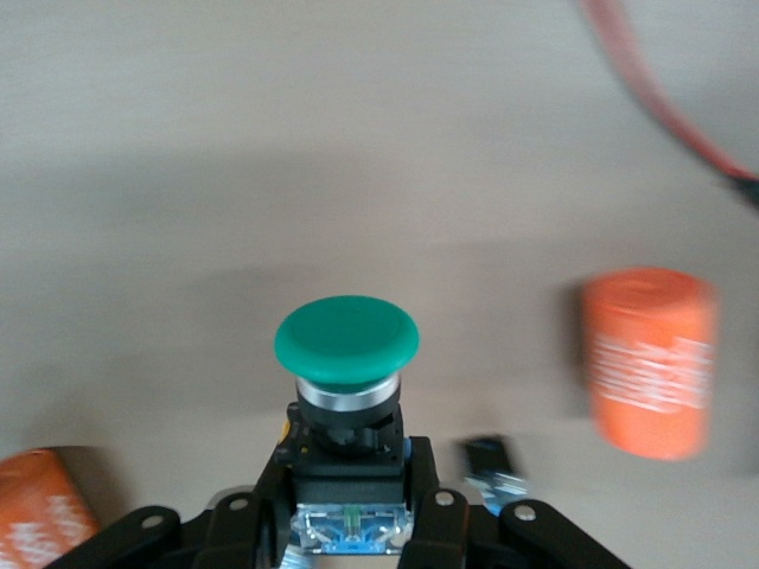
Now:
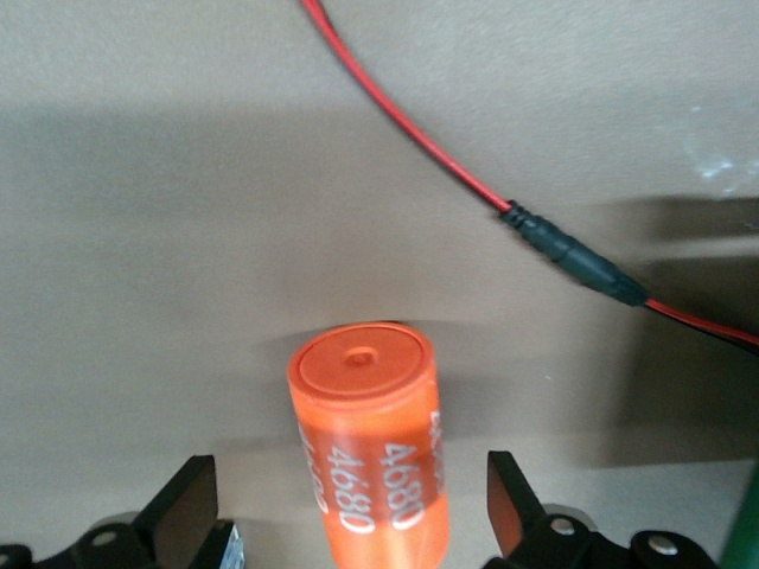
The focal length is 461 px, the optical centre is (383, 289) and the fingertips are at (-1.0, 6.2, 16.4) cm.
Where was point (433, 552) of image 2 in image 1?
[700, 438]
